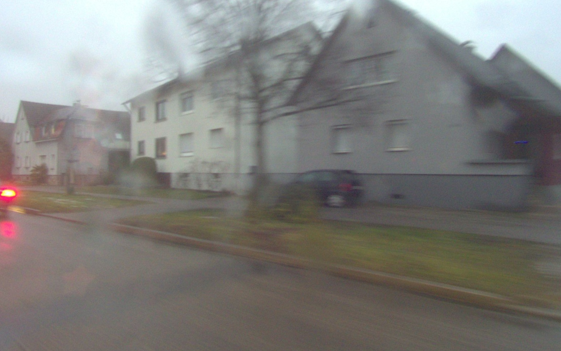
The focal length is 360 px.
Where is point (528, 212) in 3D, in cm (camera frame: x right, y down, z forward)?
(777, 111, 1194)

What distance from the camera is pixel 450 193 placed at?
13424 millimetres

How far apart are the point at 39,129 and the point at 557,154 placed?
43331mm

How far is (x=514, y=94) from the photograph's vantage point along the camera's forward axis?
15.2 m

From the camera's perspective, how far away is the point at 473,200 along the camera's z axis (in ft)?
42.4

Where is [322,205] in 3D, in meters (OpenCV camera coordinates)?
(1.06, 0.74, 9.36)

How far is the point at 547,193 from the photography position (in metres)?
14.6

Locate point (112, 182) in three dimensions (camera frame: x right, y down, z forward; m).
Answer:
(-13.60, 0.60, 28.25)

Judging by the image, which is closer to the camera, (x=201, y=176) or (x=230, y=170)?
(x=230, y=170)

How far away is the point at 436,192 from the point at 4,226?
14.1 meters

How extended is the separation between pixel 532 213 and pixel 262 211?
8.67 m

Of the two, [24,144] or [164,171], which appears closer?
[164,171]

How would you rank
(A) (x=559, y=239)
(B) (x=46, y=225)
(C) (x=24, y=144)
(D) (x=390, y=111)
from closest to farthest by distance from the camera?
(A) (x=559, y=239) < (B) (x=46, y=225) < (D) (x=390, y=111) < (C) (x=24, y=144)

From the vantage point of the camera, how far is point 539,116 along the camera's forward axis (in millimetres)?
15981

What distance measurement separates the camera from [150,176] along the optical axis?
2482 centimetres

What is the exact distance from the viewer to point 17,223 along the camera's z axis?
10.5 m

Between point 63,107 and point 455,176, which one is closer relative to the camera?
point 455,176

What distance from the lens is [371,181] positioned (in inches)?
596

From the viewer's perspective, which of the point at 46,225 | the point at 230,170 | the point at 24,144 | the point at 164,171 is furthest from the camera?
the point at 24,144

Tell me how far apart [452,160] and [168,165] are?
741 inches

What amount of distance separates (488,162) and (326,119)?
6509mm

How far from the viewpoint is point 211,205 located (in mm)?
14409

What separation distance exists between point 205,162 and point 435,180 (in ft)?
43.1
